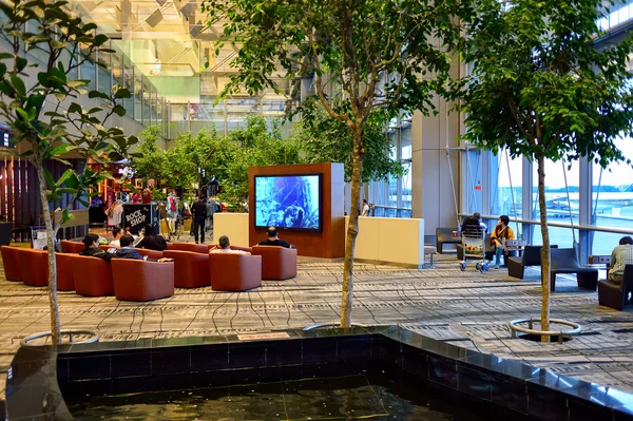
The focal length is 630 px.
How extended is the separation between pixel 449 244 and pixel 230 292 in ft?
30.5

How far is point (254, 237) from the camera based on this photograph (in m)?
16.5

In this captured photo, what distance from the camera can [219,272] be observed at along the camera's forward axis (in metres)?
10.3

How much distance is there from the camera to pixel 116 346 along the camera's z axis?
4633 mm

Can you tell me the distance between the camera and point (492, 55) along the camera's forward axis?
6492 millimetres

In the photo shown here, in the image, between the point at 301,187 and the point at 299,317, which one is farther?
the point at 301,187

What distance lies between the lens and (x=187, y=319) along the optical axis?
26.0ft

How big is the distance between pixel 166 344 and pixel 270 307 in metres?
4.08

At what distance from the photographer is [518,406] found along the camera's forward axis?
12.6 ft

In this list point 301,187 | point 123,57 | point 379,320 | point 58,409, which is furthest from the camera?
point 123,57

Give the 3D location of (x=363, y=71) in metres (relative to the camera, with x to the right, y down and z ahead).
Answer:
(0.51, -1.52, 6.84)

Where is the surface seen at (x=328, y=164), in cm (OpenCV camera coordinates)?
(29, -110, 1488)

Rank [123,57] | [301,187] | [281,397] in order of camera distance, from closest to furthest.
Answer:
[281,397] → [301,187] → [123,57]

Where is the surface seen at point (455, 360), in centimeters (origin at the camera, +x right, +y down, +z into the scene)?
(96, 103, 434)

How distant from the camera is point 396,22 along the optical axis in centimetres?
632

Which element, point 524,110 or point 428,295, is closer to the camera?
point 524,110

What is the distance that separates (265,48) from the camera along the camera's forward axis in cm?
615

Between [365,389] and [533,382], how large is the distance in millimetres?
1353

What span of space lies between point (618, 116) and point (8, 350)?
6.49 meters

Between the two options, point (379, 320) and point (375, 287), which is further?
point (375, 287)

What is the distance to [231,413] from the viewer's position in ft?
13.7

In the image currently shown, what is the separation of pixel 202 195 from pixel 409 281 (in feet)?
46.3

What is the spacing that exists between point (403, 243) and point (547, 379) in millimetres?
10104
